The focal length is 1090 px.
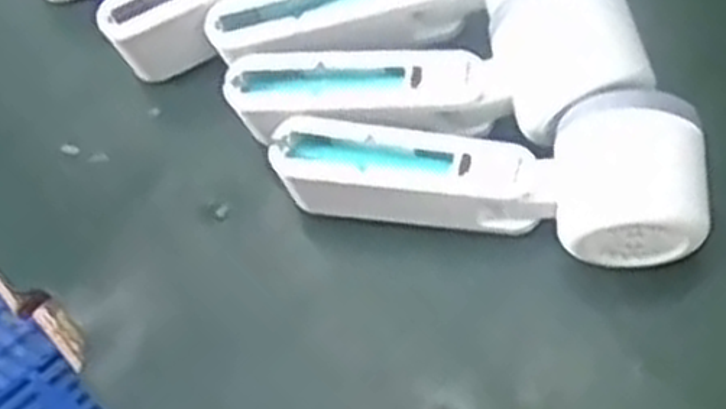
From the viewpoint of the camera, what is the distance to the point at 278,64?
17.75 inches

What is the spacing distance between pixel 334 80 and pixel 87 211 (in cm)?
12.3

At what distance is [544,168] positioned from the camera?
41.7cm

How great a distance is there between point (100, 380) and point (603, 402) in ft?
0.664

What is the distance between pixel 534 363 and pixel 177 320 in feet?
0.487

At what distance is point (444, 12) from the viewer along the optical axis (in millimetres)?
464

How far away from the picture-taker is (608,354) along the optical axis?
42.1 centimetres

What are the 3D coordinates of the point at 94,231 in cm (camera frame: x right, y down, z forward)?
(-11.0, 1.2, 47.9)

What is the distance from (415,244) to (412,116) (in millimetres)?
54

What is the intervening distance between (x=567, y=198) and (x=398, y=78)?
84 mm

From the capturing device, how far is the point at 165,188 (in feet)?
1.568

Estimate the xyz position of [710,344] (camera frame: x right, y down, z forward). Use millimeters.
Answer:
(139, 56, 418)

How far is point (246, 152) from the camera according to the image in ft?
1.539

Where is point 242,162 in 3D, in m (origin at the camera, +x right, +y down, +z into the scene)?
(-0.049, -0.017, 0.469)

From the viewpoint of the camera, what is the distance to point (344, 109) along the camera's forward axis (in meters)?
0.440

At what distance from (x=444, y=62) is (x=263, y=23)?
0.078 meters

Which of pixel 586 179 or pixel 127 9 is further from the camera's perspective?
pixel 127 9

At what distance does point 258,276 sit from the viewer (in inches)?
18.19

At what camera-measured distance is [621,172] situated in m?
0.405
